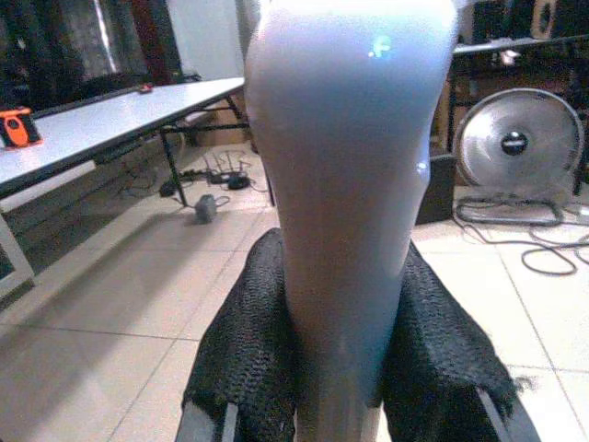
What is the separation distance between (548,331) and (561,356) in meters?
0.078

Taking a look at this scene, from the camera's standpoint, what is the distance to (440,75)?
66 mm

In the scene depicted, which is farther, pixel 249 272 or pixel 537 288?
pixel 537 288

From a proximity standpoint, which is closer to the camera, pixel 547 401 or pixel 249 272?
pixel 249 272

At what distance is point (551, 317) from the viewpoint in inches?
40.16

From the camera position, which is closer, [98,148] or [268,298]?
[268,298]

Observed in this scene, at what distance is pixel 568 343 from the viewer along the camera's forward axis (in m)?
0.945

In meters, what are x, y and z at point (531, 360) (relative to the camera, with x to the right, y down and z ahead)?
(0.576, 0.342, 0.918)

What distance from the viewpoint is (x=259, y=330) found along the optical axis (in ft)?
0.200

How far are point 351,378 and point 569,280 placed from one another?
1.354 metres

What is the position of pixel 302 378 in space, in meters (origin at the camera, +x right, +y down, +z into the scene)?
(0.001, 0.029, 0.068)

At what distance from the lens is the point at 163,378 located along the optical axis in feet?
3.323

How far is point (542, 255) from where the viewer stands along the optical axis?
1257 millimetres

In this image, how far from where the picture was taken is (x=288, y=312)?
0.064 meters

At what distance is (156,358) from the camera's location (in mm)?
1079

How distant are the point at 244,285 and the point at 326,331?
0.019 metres

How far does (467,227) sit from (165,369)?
1185 millimetres
